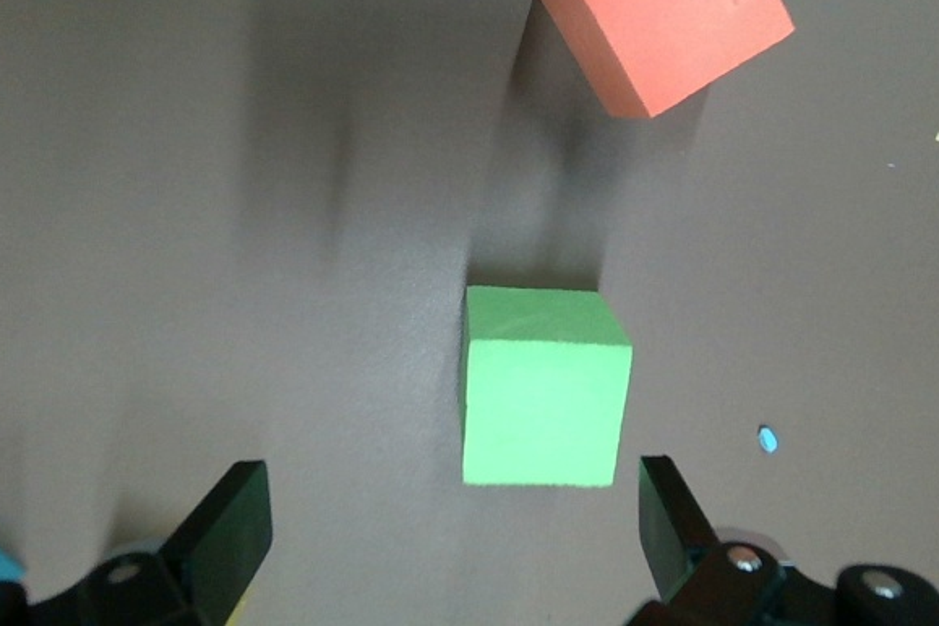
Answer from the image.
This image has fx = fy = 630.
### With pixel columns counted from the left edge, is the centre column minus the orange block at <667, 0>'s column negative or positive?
Negative

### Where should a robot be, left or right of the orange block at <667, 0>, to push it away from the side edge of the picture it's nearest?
Right

